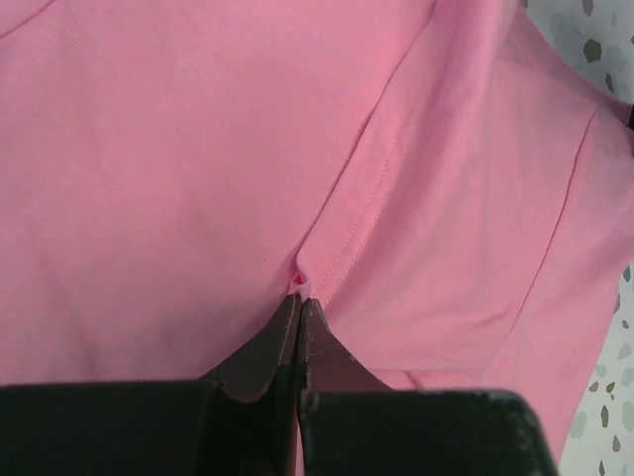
Which is closer to the camera if you compare the point at (135, 104) and the point at (286, 23)? the point at (135, 104)
Is the separation between the point at (216, 427) and the camera under 2cm? Answer yes or no. no
How much more distant from the viewpoint is the point at (349, 363) than the point at (25, 449)? (Unit: cm) 5cm
Measure how far the point at (456, 371) and the point at (216, 427) are from each other. (Unit: cm) 17cm
depth of the point at (456, 371)
(Unit: cm) 19cm
